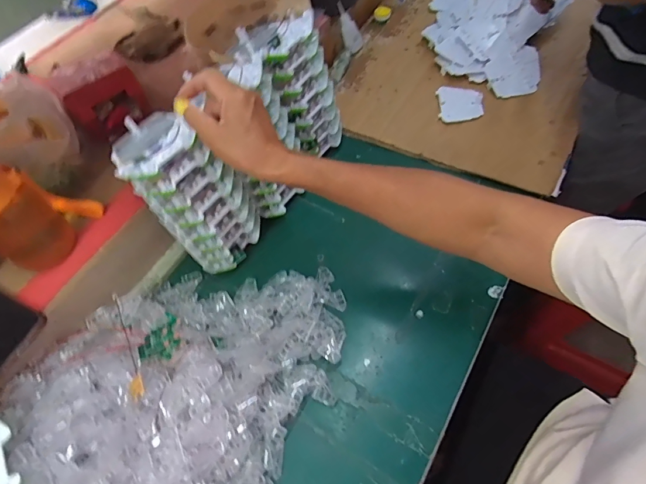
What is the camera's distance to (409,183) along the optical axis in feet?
1.25

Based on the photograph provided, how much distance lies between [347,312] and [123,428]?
27.1 cm

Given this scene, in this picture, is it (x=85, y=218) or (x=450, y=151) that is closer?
(x=85, y=218)

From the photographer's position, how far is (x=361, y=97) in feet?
2.28

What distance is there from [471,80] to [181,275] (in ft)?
1.89

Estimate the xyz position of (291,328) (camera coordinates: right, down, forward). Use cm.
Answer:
(-3.8, 10.2, 47.4)

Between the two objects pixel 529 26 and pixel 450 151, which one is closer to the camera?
pixel 450 151

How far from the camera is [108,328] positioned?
1.575 feet

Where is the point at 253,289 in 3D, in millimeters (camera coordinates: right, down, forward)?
(-90, 61, 522)

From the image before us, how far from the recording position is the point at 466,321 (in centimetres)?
48.6

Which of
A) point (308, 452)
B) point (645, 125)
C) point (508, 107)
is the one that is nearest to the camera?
point (308, 452)

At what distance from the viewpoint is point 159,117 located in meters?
0.48

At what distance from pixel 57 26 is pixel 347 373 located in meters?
1.09

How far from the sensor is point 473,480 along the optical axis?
0.54 meters

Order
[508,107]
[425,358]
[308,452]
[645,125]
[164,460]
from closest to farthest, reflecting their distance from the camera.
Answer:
[164,460], [308,452], [425,358], [645,125], [508,107]

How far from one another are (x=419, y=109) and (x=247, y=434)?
538 mm

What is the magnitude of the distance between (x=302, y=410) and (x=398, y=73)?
0.58 metres

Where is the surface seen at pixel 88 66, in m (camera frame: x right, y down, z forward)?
(-0.333, -0.249, 0.569)

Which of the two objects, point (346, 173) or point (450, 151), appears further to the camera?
point (450, 151)

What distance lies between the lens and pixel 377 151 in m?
0.65

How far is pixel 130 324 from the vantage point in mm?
486

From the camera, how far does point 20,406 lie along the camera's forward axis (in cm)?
42.4

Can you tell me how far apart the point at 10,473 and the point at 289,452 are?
26.4 centimetres
